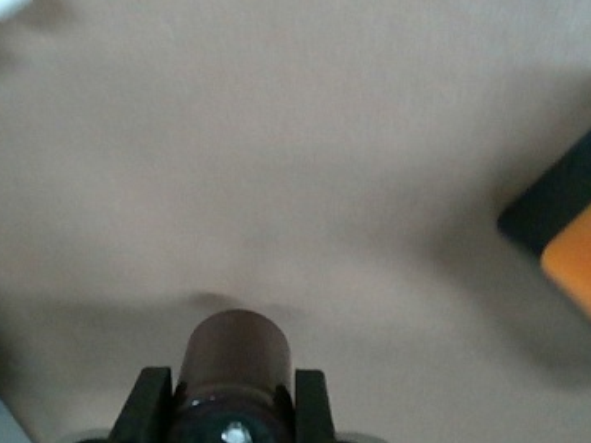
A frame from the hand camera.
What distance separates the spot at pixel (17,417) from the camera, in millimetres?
196 mm
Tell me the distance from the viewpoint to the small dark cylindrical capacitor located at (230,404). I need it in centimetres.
13.8 cm
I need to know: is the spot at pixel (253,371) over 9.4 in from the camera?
no
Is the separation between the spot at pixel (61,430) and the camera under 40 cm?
yes
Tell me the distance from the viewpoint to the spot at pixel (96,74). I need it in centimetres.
17.2 cm
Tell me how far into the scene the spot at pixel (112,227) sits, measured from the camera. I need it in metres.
0.185 m
